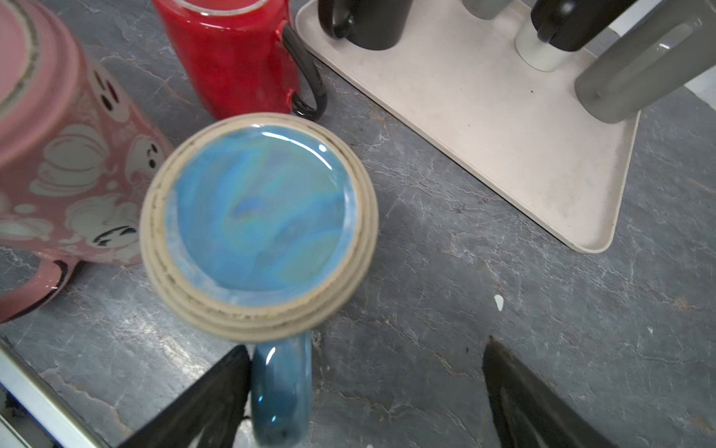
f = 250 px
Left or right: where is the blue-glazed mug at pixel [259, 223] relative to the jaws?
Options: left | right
left
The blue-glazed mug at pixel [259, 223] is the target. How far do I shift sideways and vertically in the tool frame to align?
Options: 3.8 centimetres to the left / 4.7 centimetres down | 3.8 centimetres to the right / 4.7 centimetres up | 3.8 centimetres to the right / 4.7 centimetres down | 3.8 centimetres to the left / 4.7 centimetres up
3.8 centimetres to the left / 4.7 centimetres up
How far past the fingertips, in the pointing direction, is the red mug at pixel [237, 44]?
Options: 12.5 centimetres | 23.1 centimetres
12.5 centimetres
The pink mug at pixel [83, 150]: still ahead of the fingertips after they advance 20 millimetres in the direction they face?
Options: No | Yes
Yes
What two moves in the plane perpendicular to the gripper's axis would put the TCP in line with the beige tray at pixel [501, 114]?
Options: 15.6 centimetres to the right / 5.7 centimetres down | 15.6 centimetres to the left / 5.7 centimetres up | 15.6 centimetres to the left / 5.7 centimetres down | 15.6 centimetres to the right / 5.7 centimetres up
15.6 centimetres to the right / 5.7 centimetres up
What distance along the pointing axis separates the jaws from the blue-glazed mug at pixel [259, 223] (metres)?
0.016 metres.
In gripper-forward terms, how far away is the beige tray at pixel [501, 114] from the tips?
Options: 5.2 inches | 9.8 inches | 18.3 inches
9.8 inches
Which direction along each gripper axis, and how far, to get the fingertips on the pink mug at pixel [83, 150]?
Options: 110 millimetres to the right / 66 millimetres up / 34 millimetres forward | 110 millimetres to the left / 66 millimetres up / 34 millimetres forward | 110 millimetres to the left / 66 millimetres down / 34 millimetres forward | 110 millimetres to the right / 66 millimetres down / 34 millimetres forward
110 millimetres to the left / 66 millimetres up / 34 millimetres forward
